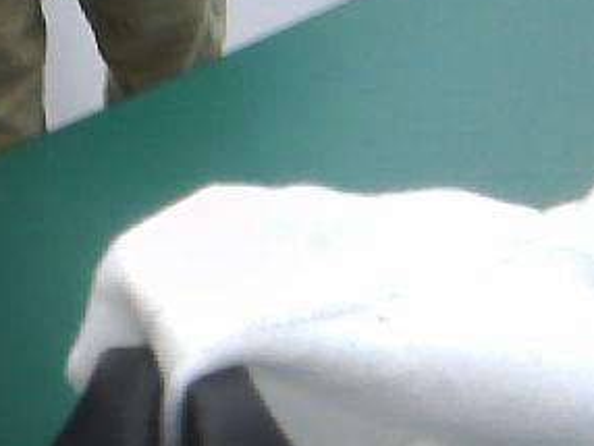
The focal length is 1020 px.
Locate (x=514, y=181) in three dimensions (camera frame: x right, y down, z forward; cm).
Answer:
(12.5, -2.5, 61.9)

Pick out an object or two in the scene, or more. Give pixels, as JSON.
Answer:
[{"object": "cloth", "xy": [447, 326]}]

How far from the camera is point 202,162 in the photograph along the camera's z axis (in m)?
0.651

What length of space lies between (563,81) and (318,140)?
0.153 meters

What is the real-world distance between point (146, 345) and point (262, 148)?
1.763 ft

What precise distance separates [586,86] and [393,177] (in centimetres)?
13.2

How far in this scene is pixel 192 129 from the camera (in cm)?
66.7

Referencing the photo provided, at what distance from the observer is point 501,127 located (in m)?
0.642

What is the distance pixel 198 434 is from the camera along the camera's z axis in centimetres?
9.7

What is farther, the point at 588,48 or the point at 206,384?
the point at 588,48

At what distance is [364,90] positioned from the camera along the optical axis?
0.671 metres

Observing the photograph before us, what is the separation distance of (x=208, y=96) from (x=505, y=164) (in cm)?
19.5

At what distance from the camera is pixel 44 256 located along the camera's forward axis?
24.51 inches

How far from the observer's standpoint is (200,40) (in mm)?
1052

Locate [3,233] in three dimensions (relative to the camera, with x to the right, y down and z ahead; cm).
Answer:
(-18.5, 0.7, 63.4)

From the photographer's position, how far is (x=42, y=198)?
647 millimetres

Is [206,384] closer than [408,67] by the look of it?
Yes
